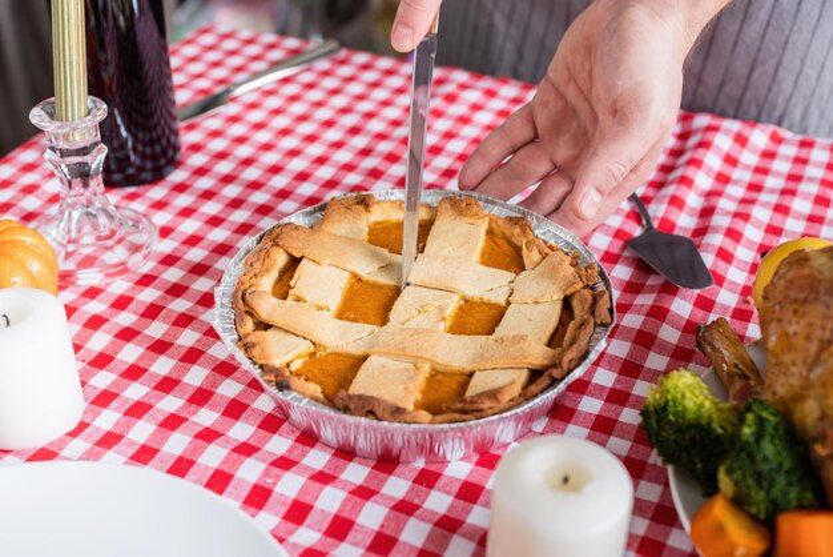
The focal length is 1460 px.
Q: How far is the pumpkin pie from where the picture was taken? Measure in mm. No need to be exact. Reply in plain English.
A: About 802 millimeters.
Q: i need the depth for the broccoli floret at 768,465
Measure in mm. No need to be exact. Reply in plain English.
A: Somewhere near 666 millimeters.
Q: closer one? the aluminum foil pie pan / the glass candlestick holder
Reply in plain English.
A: The aluminum foil pie pan is the nearer one.
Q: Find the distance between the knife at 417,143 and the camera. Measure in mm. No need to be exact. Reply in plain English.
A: Around 834 millimeters.
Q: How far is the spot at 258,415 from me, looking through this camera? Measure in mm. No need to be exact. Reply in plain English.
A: 791 millimeters or so.
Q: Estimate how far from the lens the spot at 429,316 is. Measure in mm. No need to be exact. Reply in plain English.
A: I'd say 810 millimeters.
